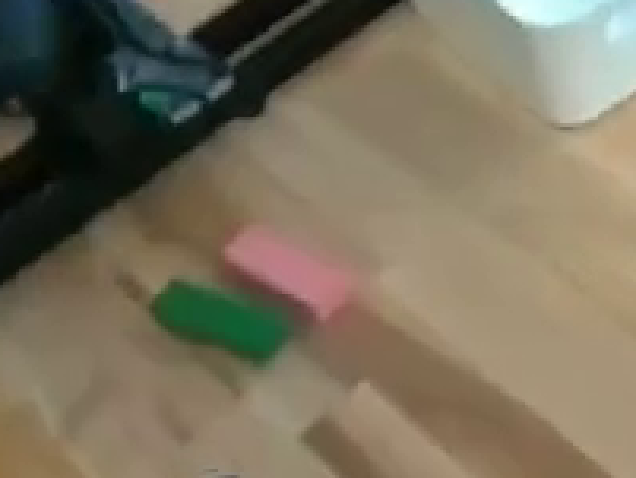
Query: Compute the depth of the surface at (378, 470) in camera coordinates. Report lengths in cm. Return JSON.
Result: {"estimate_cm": 48.5}
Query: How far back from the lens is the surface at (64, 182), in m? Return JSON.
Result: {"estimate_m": 0.666}
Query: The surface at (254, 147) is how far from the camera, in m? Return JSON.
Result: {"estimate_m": 0.667}
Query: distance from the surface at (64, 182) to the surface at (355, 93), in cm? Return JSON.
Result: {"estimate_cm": 18.2}
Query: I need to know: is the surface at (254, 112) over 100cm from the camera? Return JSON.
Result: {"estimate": false}
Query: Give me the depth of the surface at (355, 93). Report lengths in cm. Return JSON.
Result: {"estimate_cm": 67.0}
